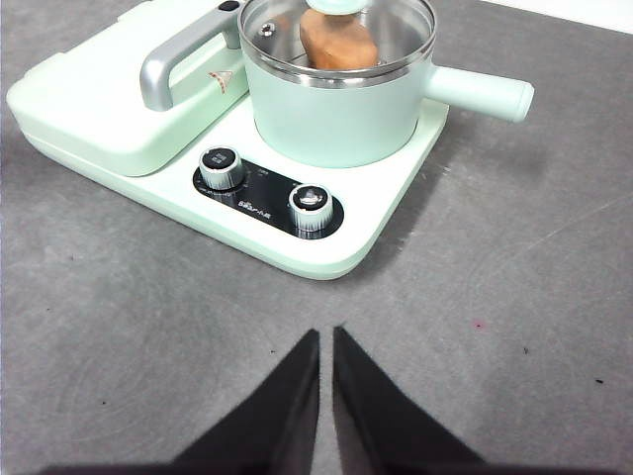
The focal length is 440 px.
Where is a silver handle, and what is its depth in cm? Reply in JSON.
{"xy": [176, 61], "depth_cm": 36.3}
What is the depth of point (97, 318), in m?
0.356
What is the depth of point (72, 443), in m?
0.299
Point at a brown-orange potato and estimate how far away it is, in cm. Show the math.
Pixel: (338, 45)
Edge pixels: (301, 39), (372, 39)
Apparent size = 372 - 301 = 71 px
Actual size: about 6.1 cm
Depth = focal length * actual size / apparent size = 440 * 6.1 / 71 = 37.8 cm
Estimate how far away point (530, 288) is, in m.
0.371
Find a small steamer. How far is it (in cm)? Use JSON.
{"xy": [341, 113], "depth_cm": 33.7}
